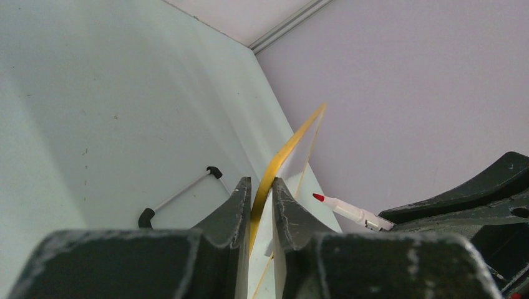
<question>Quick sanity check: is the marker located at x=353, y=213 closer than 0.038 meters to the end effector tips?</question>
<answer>no</answer>
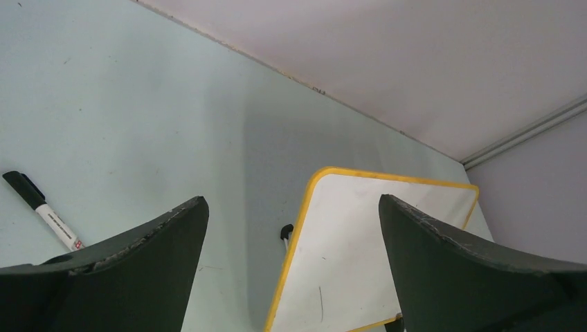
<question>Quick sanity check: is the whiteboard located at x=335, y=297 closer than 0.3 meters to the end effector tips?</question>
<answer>yes</answer>
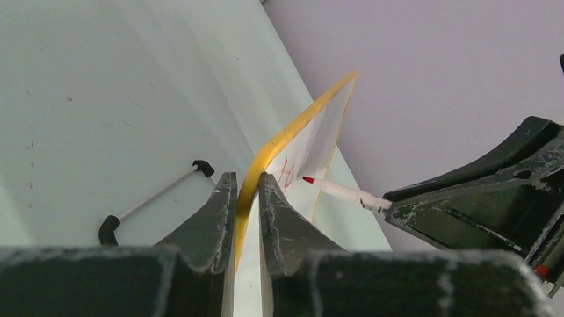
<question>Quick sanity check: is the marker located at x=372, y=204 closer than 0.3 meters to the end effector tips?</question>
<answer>yes</answer>
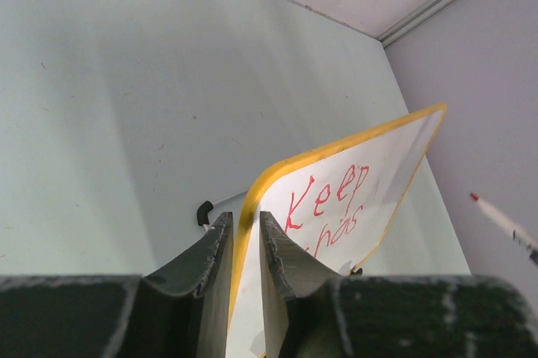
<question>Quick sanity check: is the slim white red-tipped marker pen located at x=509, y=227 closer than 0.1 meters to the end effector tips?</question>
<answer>no</answer>
